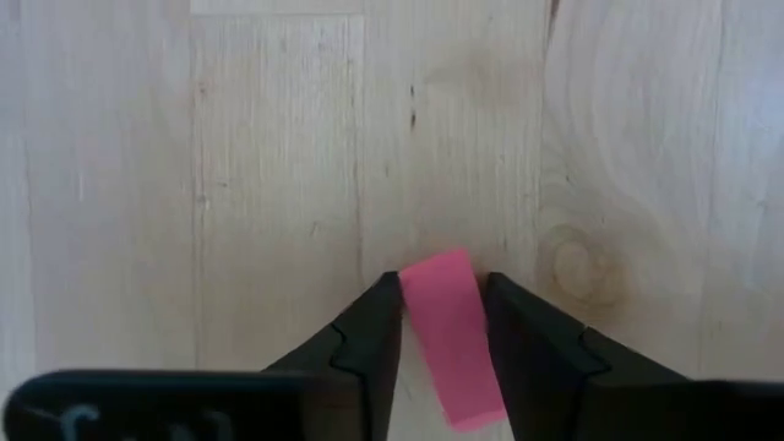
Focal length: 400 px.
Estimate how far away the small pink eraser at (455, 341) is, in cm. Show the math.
True size ≈ 1.5 cm
Opposite edges: (424, 351), (485, 333)
Size in pixels = √((485 - 424)² + (351 - 333)²) = 64 px
Depth = focal length × true size / size in pixels = 400 × 1.5 / 64 = 9.4 cm
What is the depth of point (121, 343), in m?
0.105
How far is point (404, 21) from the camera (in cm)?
9.0
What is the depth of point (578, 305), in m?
0.097
